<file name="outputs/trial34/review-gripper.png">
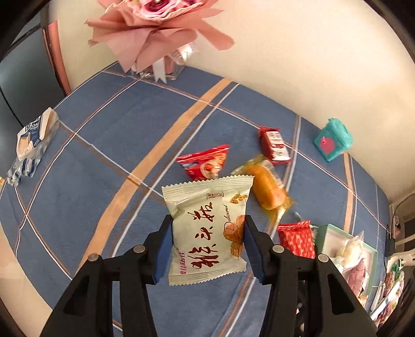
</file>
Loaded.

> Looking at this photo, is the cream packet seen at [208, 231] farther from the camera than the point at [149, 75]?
no
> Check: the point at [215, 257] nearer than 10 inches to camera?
yes
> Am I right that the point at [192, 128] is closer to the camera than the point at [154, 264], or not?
no
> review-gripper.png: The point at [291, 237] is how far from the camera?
Maybe 5.7 inches.
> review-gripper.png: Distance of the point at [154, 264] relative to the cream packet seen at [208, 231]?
1.8 inches or so.
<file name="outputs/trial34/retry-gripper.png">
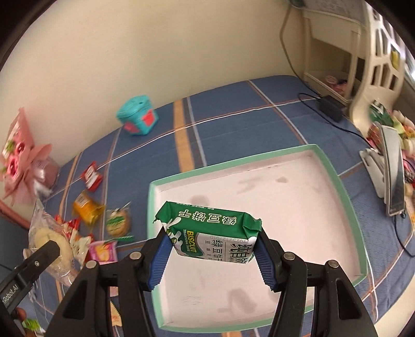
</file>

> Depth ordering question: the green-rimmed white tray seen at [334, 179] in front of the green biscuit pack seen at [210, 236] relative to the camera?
no
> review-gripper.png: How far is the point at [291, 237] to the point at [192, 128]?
It comes to 9.7 inches.
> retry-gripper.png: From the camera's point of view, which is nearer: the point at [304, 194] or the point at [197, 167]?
The point at [304, 194], it seems.
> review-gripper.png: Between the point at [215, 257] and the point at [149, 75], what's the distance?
The distance is about 18.1 inches.
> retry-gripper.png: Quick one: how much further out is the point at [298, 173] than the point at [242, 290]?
2.5 inches more distance.
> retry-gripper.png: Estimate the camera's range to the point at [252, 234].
Looks like 3.6 inches.
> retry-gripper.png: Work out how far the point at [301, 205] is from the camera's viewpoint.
It's 8.3 inches away.
